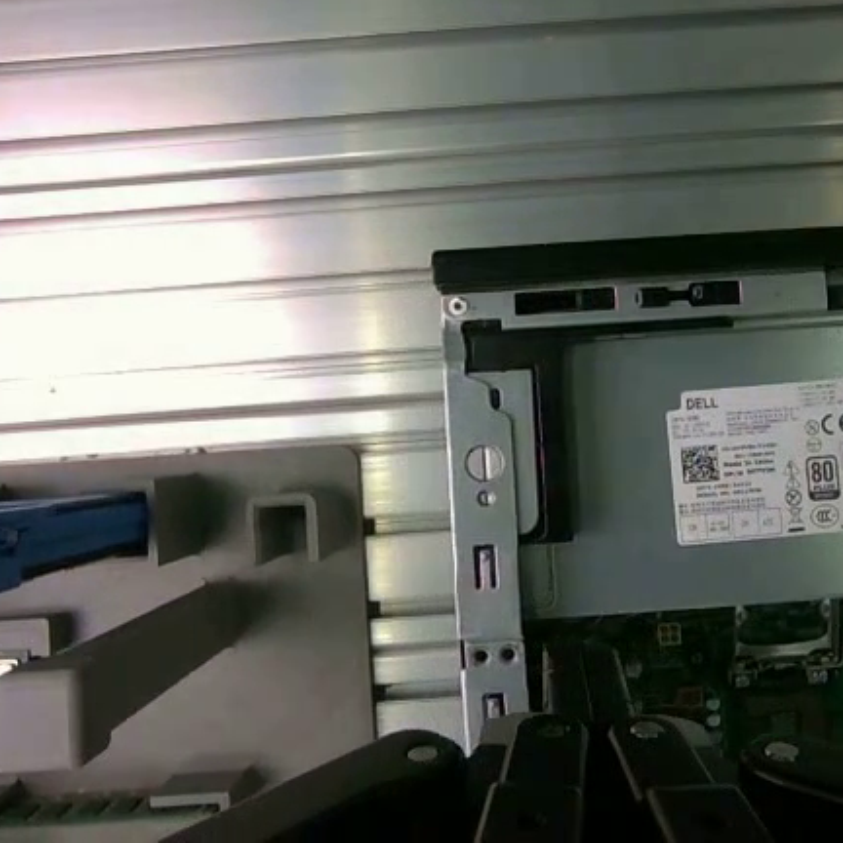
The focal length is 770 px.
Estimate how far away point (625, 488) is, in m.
0.21
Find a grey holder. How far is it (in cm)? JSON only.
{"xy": [203, 656], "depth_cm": 33.5}
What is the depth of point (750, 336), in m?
0.22
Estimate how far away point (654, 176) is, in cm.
38.2
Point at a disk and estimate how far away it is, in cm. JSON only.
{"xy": [6, 547], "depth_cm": 24.3}
